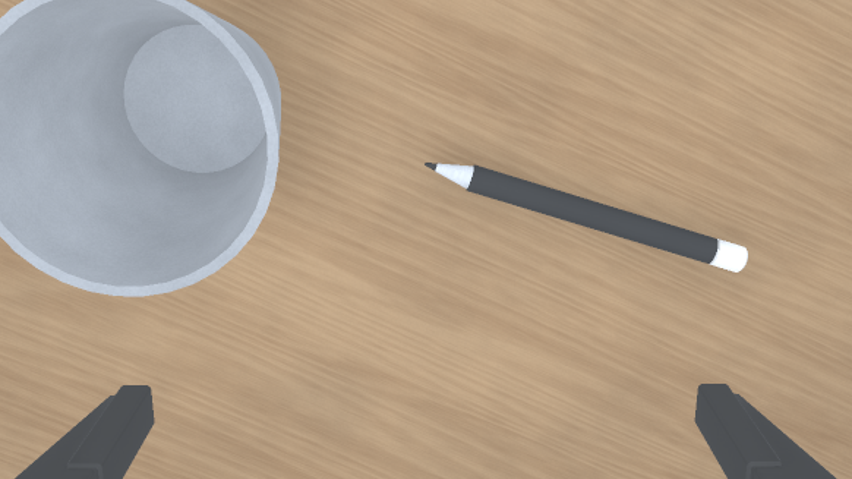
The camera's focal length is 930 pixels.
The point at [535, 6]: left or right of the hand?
Right
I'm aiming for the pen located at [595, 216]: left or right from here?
Right
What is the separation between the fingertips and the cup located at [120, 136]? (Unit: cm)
21.5 cm
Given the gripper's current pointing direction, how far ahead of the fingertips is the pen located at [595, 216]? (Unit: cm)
19.0 cm
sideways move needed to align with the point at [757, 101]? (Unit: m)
Right 0.126 m
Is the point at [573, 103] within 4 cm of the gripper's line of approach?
No
